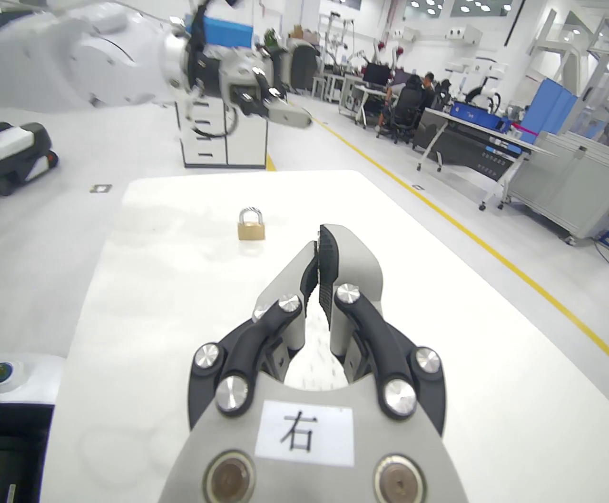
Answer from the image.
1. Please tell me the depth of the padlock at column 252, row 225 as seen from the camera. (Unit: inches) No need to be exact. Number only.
15
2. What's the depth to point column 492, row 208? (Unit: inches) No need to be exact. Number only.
95
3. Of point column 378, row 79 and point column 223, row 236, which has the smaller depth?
point column 223, row 236
